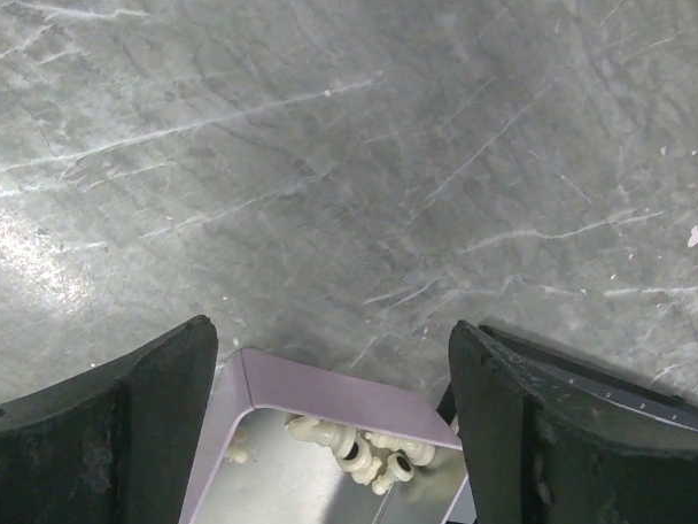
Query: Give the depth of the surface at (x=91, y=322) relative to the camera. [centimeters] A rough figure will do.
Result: 21 centimeters
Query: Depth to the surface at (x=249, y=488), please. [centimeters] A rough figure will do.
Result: 25 centimeters
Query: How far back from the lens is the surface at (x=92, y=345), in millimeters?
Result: 211 millimeters
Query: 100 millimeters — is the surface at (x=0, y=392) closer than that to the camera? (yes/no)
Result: no
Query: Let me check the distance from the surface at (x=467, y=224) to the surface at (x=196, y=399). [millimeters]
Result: 165 millimeters
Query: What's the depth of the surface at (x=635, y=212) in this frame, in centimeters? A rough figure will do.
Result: 28 centimeters
